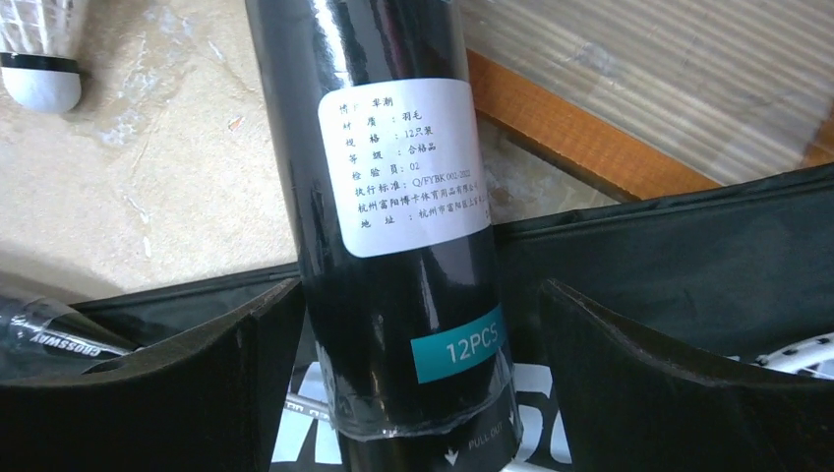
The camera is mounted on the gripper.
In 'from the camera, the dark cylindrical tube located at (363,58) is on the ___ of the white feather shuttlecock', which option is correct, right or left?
right

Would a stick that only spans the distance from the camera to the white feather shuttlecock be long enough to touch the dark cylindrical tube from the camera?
yes

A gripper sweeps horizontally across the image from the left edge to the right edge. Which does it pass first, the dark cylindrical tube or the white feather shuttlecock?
the white feather shuttlecock

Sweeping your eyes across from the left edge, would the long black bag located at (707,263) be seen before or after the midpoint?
after

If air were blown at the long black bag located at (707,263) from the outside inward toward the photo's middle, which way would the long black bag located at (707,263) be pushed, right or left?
left

